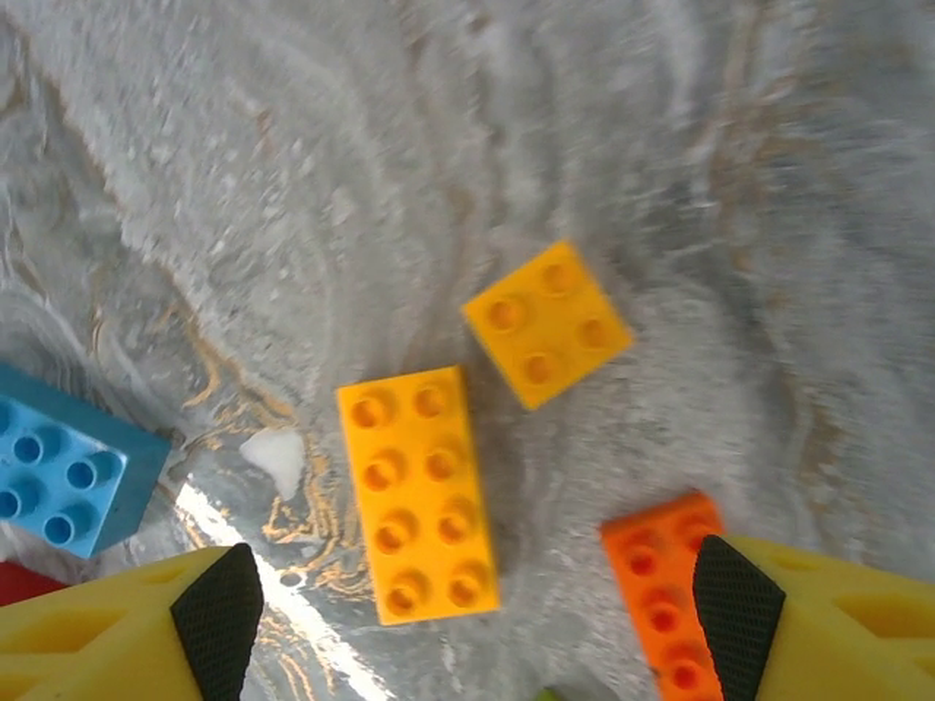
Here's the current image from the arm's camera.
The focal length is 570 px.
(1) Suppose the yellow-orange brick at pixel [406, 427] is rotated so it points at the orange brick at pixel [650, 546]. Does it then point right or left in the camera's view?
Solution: right
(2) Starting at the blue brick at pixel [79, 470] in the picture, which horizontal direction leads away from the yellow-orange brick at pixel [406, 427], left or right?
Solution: left
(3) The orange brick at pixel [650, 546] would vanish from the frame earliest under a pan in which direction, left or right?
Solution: left
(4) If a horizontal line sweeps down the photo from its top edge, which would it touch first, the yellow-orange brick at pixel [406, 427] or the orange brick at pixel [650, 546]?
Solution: the yellow-orange brick
